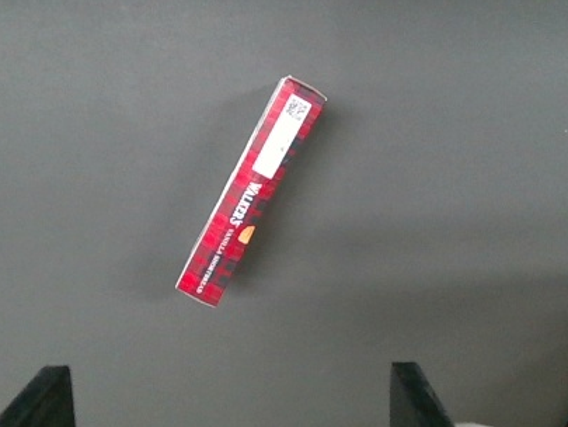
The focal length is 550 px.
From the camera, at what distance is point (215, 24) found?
0.523 m

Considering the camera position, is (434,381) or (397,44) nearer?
(397,44)

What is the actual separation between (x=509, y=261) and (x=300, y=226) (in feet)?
0.734

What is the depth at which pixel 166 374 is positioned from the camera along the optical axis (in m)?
0.591

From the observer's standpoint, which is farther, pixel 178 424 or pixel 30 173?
pixel 178 424

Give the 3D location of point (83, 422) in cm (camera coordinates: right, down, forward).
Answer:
(-23.0, 23.8, 62.2)

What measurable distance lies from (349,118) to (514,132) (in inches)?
6.60

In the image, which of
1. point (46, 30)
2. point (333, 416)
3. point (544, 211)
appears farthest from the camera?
point (333, 416)

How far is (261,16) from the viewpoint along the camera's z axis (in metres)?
0.523

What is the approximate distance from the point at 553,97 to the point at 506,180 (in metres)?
0.094

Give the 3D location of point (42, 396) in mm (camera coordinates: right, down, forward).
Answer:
(-55, 42, 123)

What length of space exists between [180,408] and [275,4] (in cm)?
43.6

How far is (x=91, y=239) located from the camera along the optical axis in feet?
1.832

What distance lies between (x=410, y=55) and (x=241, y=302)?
305 millimetres

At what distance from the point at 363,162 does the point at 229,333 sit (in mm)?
230

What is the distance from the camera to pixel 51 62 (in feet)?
1.718

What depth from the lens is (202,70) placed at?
0.530 m

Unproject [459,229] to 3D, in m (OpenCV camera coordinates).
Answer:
(0.182, 0.016, 0.572)

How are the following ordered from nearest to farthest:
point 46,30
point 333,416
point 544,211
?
point 46,30 < point 544,211 < point 333,416

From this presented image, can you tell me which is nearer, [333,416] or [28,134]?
[28,134]

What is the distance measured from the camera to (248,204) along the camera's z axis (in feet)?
1.582

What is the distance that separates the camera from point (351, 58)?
0.534 m

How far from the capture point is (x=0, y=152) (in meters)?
0.538
